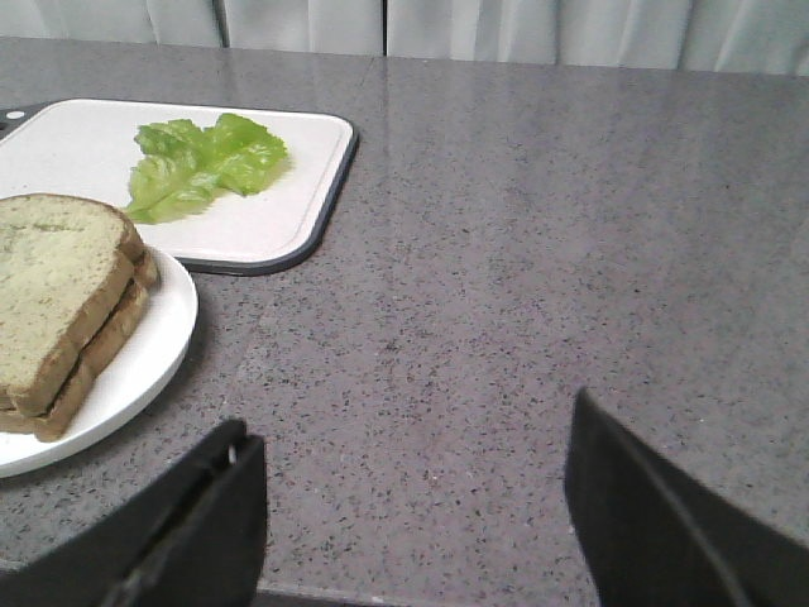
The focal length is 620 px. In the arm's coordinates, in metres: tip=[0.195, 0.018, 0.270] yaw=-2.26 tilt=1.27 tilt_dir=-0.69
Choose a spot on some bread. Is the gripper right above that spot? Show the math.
Bread: pixel (56, 292)
Going straight down, the gripper lands: below the picture
Error right in the picture ≈ -0.181 m
Error up in the picture ≈ 0.177 m
Picture right, in the arm's axes = (cos(yaw), sin(yaw)) = (cos(-2.26), sin(-2.26)) = (-0.636, -0.772)
Picture up, in the arm's axes = (-sin(yaw), cos(yaw)) = (0.772, -0.636)
Move = error right × picture right + error up × picture up = -0.181 × (-0.636, -0.772) + 0.177 × (0.772, -0.636) = (0.252, 0.027) m
Target = tip + move = (0.195, 0.018) + (0.252, 0.027) = (0.447, 0.045) m
Distance to move = √(0.252² + 0.027²) = 0.253 m
Lined up (within 0.02 m)? 0.253 ≥ 0.02, so no
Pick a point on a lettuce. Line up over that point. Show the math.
Lettuce: pixel (202, 165)
Going straight down, the gripper lands: below the picture
Error right in the picture ≈ -0.167 m
Error up in the picture ≈ 0.386 m
Picture right, in the arm's axes = (cos(yaw), sin(yaw)) = (cos(-2.26), sin(-2.26)) = (-0.636, -0.772)
Picture up, in the arm's axes = (-sin(yaw), cos(yaw)) = (0.772, -0.636)
Move = error right × picture right + error up × picture up = -0.167 × (-0.636, -0.772) + 0.386 × (0.772, -0.636) = (0.404, -0.117) m
Target = tip + move = (0.195, 0.018) + (0.404, -0.117) = (0.599, -0.099) m
Distance to move = √(0.404² + (-0.117)²) = 0.421 m
Lined up before moving (within 0.02 m)? 0.421 ≥ 0.02, so no
